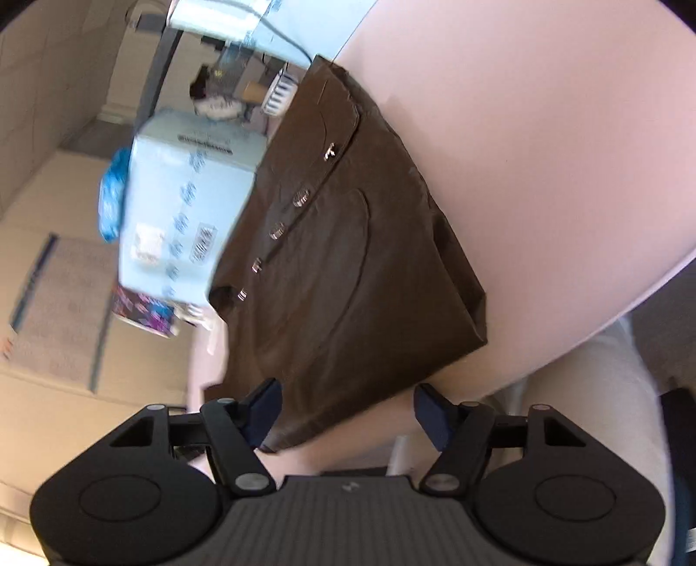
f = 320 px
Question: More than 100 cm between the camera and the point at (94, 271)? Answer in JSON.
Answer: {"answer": true}

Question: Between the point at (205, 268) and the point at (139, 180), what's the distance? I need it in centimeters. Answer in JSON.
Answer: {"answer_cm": 29.9}

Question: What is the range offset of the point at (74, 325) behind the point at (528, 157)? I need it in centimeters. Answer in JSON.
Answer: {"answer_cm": 140.3}

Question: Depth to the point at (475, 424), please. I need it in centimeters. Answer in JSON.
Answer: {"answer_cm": 7.9}

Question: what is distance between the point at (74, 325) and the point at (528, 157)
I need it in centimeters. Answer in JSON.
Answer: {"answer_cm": 232.2}

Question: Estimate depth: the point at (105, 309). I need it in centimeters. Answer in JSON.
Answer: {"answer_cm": 172.0}

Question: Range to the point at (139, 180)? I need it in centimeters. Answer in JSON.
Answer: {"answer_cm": 51.2}

